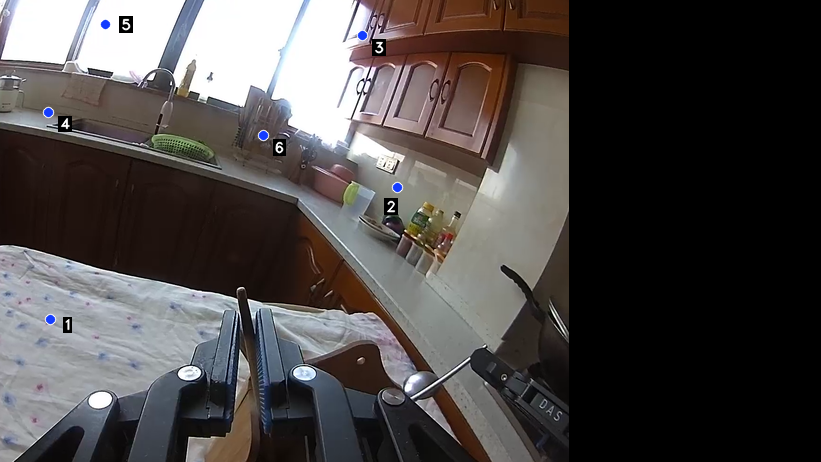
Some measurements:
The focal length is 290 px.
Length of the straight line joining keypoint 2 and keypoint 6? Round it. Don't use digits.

seventy-six centimetres

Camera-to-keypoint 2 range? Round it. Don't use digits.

one hundred forty-eight centimetres

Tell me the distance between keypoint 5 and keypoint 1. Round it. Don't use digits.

one hundred eighty-eight centimetres

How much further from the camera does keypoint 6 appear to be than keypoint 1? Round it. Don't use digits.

one hundred eighteen centimetres

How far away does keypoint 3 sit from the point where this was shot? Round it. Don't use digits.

one hundred thirty-two centimetres

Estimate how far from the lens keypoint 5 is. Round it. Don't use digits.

one hundred twenty-one centimetres

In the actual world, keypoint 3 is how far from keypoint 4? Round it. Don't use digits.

one hundred seventy-nine centimetres

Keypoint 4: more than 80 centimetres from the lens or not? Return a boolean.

true

